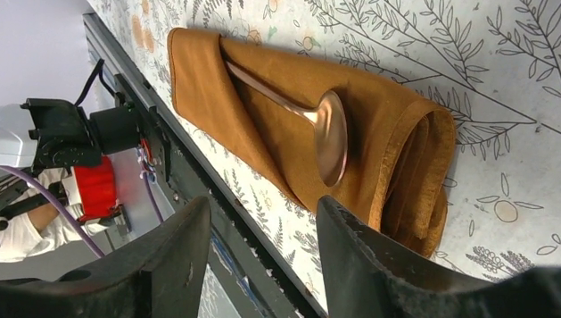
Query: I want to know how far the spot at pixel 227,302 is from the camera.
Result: 0.465 m
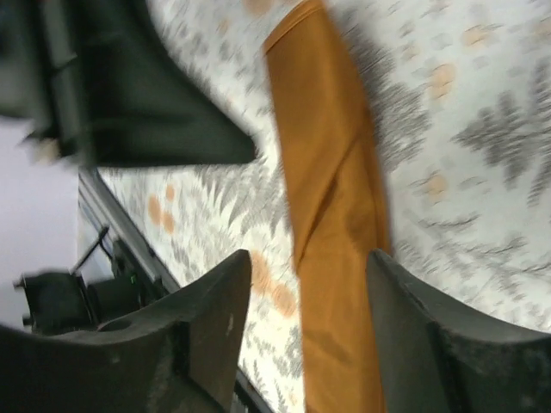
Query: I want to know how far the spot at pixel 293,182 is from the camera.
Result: 0.260 m
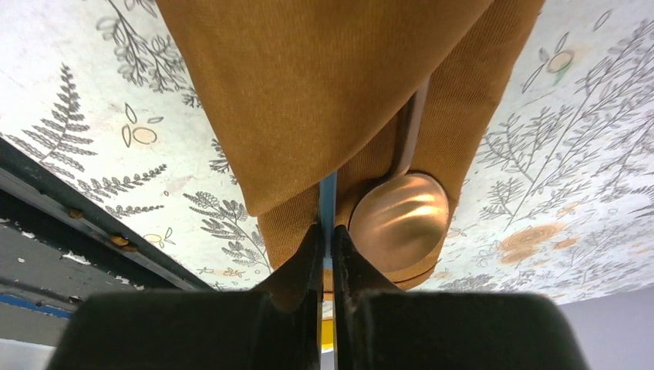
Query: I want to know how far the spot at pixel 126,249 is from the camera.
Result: 0.197 m
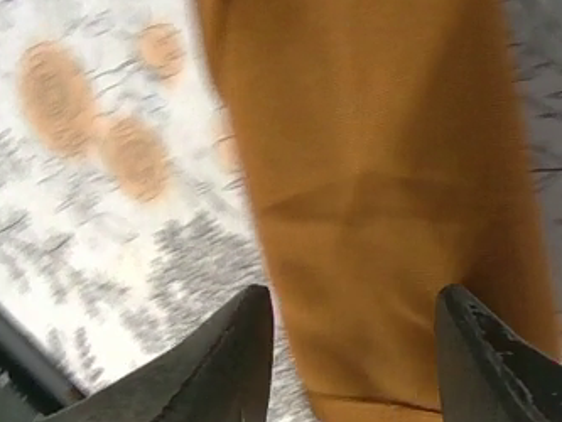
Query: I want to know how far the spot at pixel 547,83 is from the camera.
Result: 0.156 m
